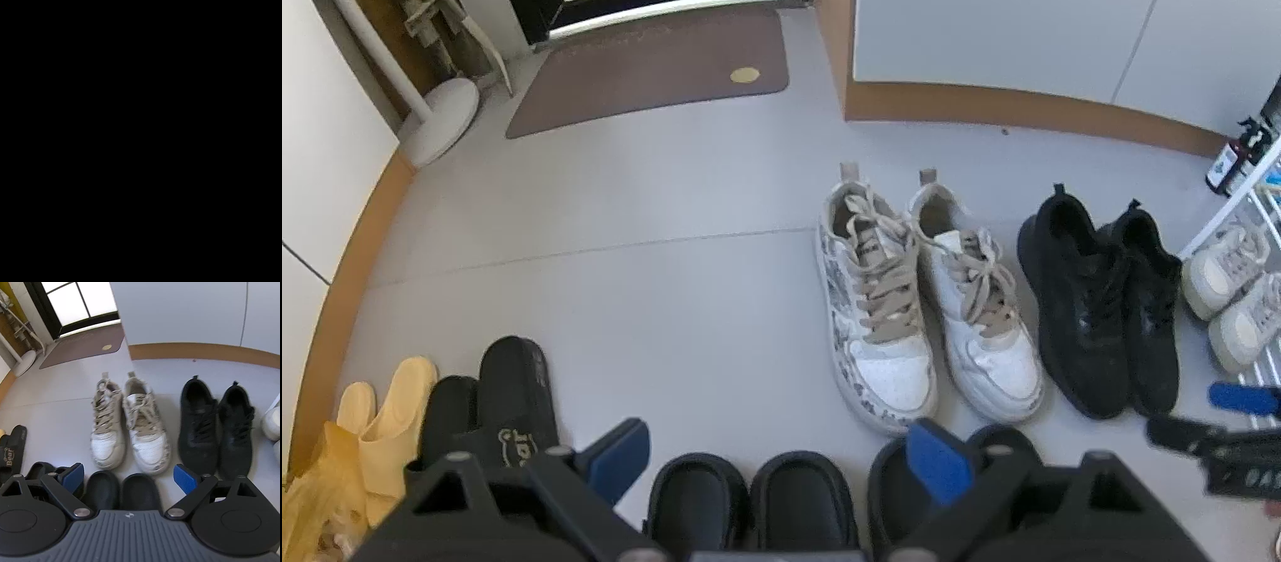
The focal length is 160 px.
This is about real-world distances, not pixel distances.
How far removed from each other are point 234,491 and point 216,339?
25.44 inches

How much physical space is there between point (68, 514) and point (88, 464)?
427 mm

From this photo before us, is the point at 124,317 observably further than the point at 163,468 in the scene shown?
Yes

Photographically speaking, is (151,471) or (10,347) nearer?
(151,471)

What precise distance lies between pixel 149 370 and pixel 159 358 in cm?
9.3

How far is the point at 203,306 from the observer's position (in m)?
0.424

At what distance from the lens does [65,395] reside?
0.657 m

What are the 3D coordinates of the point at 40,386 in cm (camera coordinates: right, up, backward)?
(-54.9, 20.7, -75.9)

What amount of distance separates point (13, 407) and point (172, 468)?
2.948 feet

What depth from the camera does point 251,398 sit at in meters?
0.491

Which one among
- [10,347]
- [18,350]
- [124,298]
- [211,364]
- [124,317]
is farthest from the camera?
[18,350]

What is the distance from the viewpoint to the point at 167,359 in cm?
67.1

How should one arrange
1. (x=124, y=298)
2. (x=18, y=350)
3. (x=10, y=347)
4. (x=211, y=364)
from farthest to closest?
(x=18, y=350) → (x=10, y=347) → (x=211, y=364) → (x=124, y=298)

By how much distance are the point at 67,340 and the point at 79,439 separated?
943 millimetres

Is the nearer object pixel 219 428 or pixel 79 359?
pixel 219 428

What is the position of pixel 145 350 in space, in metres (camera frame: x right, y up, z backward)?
(0.027, 0.308, -0.647)

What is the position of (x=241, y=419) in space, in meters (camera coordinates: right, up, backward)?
(0.248, 0.009, -0.338)

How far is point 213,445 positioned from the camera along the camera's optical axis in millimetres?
361

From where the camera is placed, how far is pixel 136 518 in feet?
0.175

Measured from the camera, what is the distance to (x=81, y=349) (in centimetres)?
88.0

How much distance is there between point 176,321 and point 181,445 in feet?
1.455

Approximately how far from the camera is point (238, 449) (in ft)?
1.107

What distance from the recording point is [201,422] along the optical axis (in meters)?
0.362
